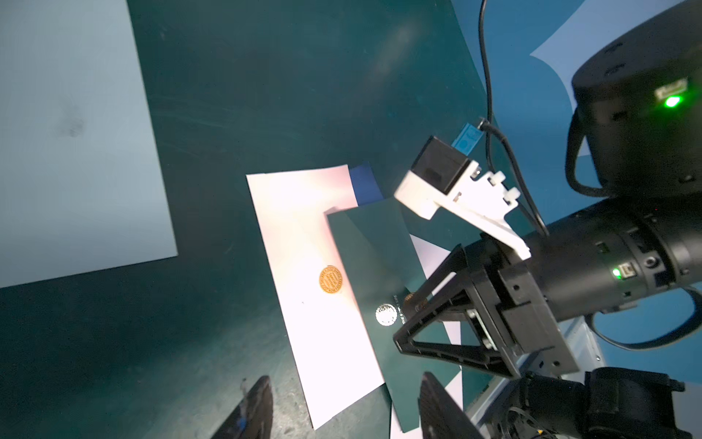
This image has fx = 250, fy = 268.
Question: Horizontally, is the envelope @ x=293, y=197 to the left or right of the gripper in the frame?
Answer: left

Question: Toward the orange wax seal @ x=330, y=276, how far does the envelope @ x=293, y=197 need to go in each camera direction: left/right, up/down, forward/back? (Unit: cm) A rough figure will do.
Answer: right by 4cm; down by 7cm; forward by 0cm

